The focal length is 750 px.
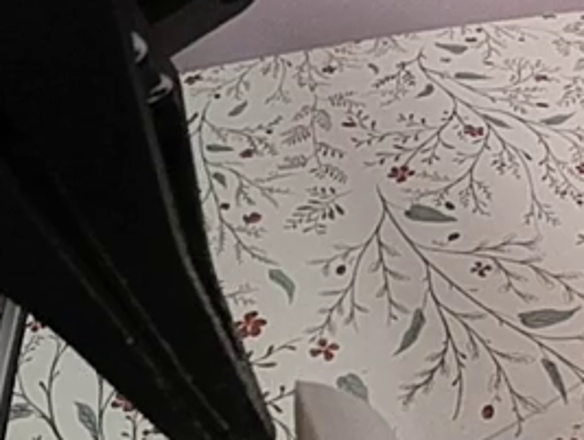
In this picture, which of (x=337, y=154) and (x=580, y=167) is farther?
(x=337, y=154)

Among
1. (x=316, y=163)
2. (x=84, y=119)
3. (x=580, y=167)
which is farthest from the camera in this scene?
(x=316, y=163)

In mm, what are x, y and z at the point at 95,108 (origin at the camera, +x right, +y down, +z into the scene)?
(-24, -14, 90)

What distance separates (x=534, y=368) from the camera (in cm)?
34.7

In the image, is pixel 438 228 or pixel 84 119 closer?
pixel 84 119

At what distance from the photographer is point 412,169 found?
0.500 meters

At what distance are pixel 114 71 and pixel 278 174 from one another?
0.428m

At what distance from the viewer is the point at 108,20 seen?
88 mm

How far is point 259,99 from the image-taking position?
2.017ft

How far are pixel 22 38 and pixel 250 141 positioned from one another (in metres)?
0.473

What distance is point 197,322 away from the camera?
0.098 m

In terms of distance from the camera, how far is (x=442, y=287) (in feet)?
1.322

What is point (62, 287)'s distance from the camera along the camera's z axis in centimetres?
9.4

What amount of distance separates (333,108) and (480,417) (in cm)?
31.5

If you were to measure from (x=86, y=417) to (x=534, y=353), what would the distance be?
0.227 m

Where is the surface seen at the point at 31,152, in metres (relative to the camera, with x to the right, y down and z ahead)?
(-0.035, -0.009, 0.096)

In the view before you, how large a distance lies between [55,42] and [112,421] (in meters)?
0.298

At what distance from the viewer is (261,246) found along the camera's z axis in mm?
453

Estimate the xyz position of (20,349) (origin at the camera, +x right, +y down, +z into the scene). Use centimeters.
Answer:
(-15.6, 7.4, 40.5)

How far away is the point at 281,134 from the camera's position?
559 millimetres

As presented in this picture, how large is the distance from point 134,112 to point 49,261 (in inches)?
0.88

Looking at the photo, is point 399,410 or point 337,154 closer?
point 399,410

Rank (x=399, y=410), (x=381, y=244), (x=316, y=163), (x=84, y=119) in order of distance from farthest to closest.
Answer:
(x=316, y=163), (x=381, y=244), (x=399, y=410), (x=84, y=119)
